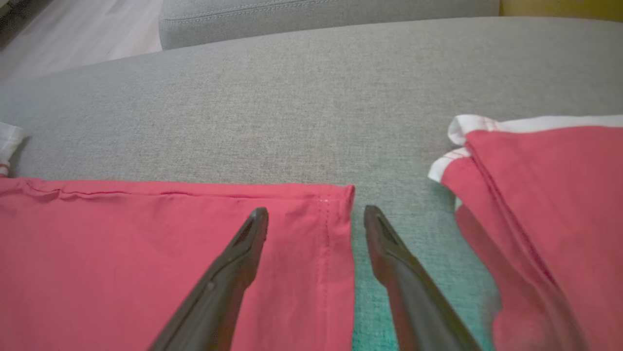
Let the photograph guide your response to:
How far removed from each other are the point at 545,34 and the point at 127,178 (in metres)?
0.345

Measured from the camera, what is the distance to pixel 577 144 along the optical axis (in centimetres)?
9.9

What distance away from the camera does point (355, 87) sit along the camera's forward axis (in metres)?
0.172

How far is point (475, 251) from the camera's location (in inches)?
4.37

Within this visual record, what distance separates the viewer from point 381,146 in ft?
0.474

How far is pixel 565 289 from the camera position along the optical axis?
2.61 inches

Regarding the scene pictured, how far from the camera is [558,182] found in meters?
0.087

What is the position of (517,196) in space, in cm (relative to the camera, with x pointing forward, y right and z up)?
(8.6, 7.6, 0.0)

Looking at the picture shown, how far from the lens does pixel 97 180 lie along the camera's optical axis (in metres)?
0.161

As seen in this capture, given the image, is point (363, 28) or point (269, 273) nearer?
point (269, 273)

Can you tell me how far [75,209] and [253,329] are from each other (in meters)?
0.150

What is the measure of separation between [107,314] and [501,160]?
204 millimetres

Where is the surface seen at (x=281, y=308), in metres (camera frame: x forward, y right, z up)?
(0.108, -0.014, -0.052)

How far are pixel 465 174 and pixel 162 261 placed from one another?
0.159m

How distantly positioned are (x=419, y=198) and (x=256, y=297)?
0.096m

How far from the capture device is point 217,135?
16.6 centimetres

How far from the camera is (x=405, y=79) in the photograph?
6.72 inches

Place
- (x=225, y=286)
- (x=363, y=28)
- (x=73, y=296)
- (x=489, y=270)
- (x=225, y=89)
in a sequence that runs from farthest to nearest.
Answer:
(x=363, y=28), (x=225, y=89), (x=73, y=296), (x=489, y=270), (x=225, y=286)

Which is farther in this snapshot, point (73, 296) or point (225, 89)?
point (225, 89)

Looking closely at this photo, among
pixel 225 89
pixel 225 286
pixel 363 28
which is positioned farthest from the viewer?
pixel 363 28

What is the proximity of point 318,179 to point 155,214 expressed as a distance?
9.8 centimetres

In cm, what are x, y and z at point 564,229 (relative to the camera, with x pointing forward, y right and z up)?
(7.6, 8.4, -1.2)

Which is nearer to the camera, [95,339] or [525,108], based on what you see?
[95,339]
